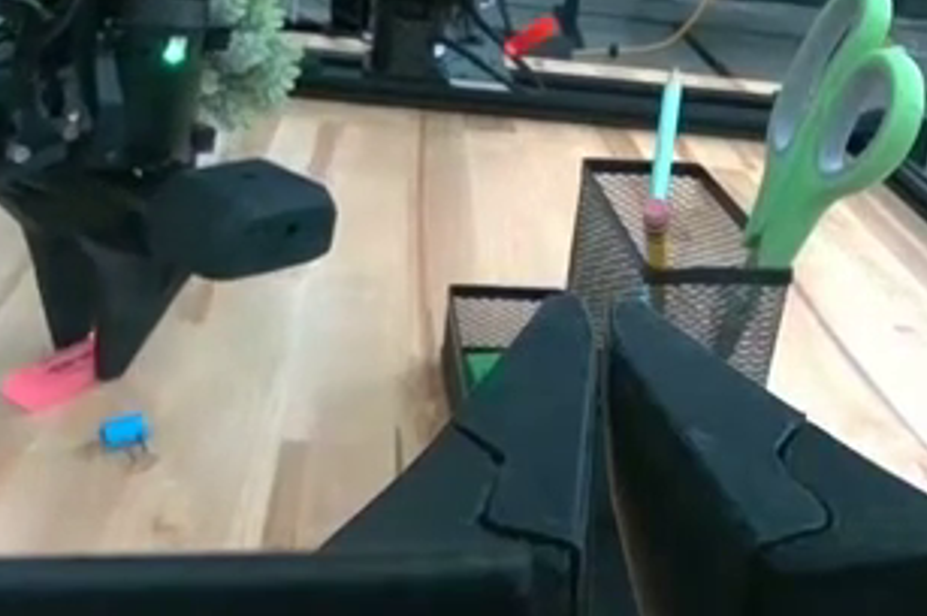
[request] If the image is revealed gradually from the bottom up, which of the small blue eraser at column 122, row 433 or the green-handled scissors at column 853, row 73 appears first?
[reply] the small blue eraser
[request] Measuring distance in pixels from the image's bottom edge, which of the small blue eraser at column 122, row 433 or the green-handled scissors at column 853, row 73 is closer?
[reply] the small blue eraser
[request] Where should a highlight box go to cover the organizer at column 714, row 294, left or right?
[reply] right
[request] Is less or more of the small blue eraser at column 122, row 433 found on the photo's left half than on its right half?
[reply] more
